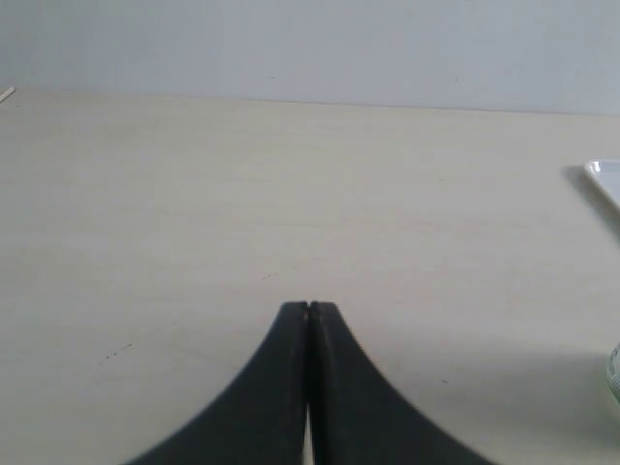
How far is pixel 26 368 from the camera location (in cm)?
30.6

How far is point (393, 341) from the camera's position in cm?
32.9

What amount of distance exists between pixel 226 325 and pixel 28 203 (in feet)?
0.81

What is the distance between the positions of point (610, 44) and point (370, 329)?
19.96 inches

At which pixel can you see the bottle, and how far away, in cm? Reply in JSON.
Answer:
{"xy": [615, 372], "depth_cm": 29.1}

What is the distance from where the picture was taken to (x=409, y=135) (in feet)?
1.89

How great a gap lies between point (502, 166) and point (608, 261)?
15.6 centimetres

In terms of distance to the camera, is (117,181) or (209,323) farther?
(117,181)

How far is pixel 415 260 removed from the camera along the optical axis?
397 millimetres

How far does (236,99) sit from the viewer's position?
643mm

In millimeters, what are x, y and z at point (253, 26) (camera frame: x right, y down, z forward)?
(-66, -222, 579)

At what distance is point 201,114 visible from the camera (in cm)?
60.8

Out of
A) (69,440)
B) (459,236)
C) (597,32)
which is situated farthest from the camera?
(597,32)

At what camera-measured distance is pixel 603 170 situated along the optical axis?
51.5 centimetres

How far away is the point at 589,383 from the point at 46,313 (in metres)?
0.37

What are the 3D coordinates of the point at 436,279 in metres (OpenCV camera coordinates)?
(0.102, 0.055, 0.379)

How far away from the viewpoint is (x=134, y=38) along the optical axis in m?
0.59

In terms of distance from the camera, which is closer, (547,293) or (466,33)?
(547,293)
